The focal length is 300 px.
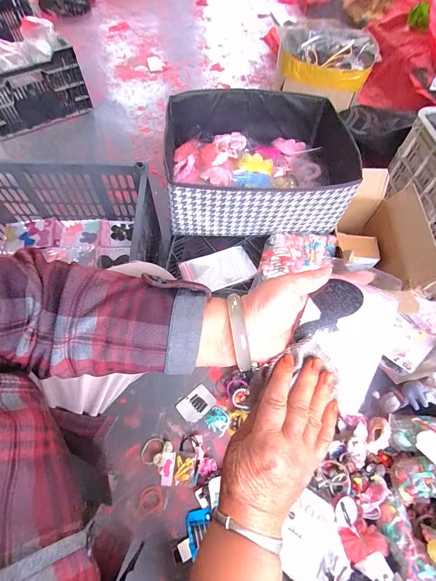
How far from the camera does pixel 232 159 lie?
73.7 cm

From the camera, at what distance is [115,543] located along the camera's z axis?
12.03 inches

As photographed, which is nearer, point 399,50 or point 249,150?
point 249,150

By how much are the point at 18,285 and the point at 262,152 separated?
27.63 inches

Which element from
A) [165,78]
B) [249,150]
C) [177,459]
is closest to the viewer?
[177,459]

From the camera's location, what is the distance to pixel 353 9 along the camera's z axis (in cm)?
141.9

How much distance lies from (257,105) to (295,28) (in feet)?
1.93

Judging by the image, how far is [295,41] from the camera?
3.434 feet

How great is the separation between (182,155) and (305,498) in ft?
2.73

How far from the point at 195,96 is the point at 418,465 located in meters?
0.99

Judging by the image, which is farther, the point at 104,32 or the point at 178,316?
the point at 104,32

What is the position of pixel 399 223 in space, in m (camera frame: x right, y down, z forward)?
(0.493, -0.183, 0.799)

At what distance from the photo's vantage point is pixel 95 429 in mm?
389

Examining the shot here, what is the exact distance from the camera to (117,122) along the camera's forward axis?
128.9 cm

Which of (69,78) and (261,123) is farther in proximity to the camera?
(69,78)

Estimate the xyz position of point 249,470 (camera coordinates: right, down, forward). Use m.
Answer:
(0.026, 0.147, 0.241)

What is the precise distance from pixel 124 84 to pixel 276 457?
65.58 inches

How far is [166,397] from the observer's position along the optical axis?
0.74 m

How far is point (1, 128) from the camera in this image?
118.9 cm

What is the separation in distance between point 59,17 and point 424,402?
8.531 ft

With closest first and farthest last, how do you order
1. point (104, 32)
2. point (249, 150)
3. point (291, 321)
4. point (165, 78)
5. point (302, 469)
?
point (302, 469) < point (291, 321) < point (249, 150) < point (165, 78) < point (104, 32)

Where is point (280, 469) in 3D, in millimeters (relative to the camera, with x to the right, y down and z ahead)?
(50, 144, 238)

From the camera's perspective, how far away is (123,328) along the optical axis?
0.875 feet
